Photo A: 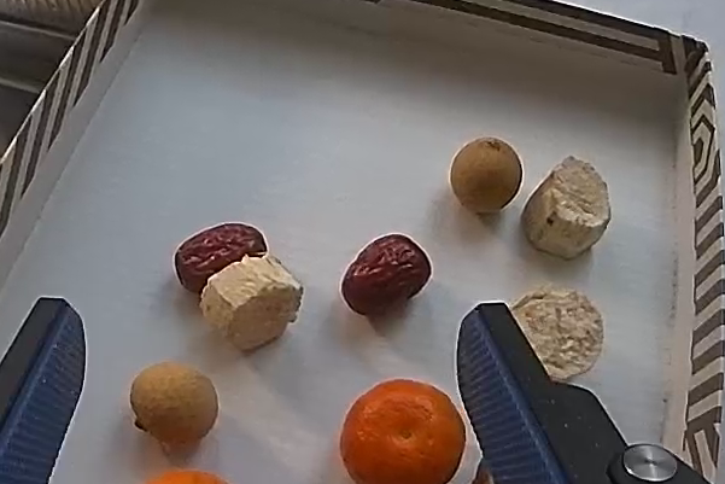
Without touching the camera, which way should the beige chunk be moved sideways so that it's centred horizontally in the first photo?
right

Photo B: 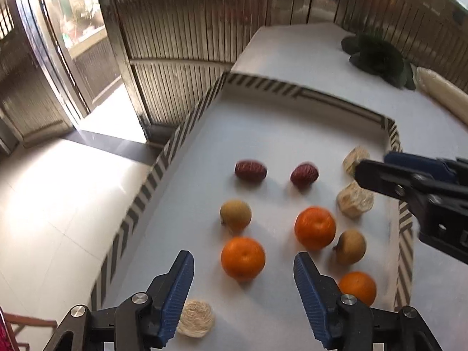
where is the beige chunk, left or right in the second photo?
right

